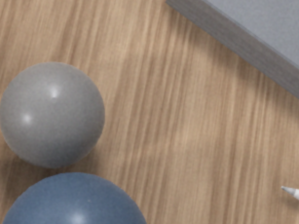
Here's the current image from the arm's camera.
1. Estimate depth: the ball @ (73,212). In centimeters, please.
17.8
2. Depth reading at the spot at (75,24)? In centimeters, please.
25.3
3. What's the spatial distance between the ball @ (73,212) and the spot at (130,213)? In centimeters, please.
2.1
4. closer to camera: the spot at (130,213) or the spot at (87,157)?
spot at (130,213)
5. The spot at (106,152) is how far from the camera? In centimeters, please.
24.1
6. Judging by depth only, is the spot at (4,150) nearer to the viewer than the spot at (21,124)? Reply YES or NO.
NO
